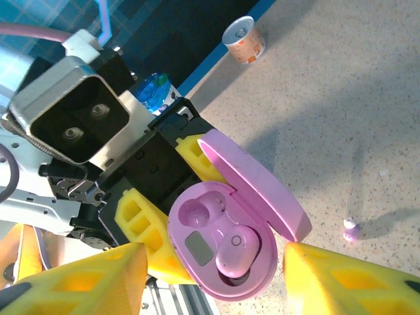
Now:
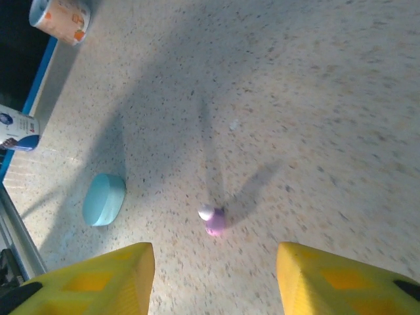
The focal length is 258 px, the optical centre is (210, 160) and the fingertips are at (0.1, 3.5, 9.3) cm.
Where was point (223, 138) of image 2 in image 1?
[371, 178]
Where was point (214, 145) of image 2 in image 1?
[362, 181]
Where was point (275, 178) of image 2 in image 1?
[410, 220]
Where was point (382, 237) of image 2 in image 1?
out of view
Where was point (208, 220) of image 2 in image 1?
[350, 229]
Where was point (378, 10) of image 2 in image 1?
out of view
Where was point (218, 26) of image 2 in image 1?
[388, 99]
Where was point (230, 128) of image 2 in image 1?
[379, 174]
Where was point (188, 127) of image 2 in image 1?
[340, 161]
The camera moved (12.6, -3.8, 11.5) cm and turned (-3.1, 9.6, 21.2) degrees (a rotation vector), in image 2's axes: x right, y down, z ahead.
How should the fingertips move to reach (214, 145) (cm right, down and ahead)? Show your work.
Same point in image 1: (362, 181)
Lens distortion: small
With the camera's turn undone = (362, 181) rotated by (3.1, -9.6, -21.2) degrees = (305, 122)
Shift in x = 305 - 214 = 91 px
Pixels from centre = 305 - 210 = 95 px
Depth = (focal length × move right - pixels from centre × move ahead) / shift = (258 × 12.6 - 95 × 11.5) / 91 = (3250.8 - 1092.5) / 91 = 2158.3 / 91 = 23.7 cm
Right of the camera = (x - centre x) × depth / focal length = (214 - 210) × 23.7 / 258 = 0.4 cm
Down from the camera = (y - centre y) × depth / focal length = (145 - 160) × 23.7 / 258 = -1.4 cm
Offset = (right, down, depth) - fingertips = (0.4, -1.4, 23.7) - (0.1, 3.5, 9.3) = (0.3, -4.9, 14.4) cm
Would closing now pinch that exact spot? no
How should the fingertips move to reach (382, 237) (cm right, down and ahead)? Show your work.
Same point in image 1: out of view, so can't triangulate
Estimated depth ≈ 15.0 cm
Right of the camera = (x - centre x) × depth / focal length = (382 - 210) × 15.0 / 258 = 10.0 cm
Down from the camera = (y - centre y) × depth / focal length = (237 - 160) × 15.0 / 258 = 4.5 cm
Offset = (right, down, depth) - fingertips = (10.0, 4.5, 15.0) - (0.1, 3.5, 9.3) = (9.9, 1.0, 5.7) cm
Would closing now pinch that exact spot? no
